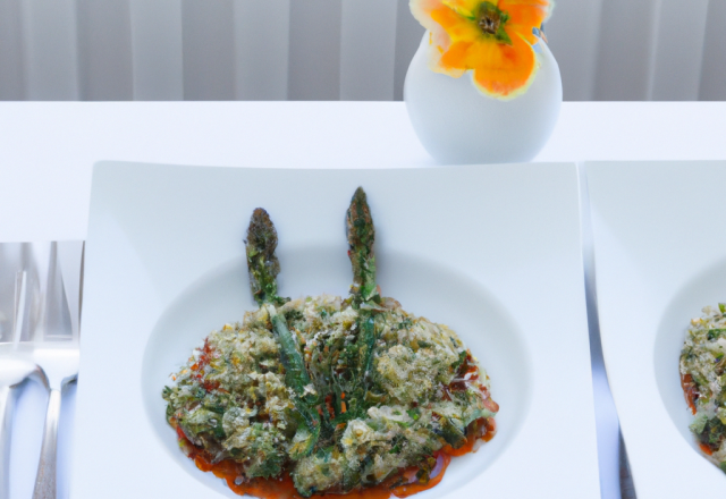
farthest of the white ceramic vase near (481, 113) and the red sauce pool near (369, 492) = white ceramic vase
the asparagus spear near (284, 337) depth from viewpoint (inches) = 20.8
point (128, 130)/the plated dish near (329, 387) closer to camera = plated dish near (329, 387)
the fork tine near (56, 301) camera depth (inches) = 21.5
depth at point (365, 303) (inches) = 21.8
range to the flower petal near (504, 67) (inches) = 23.1
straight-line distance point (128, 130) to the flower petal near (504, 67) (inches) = 11.4
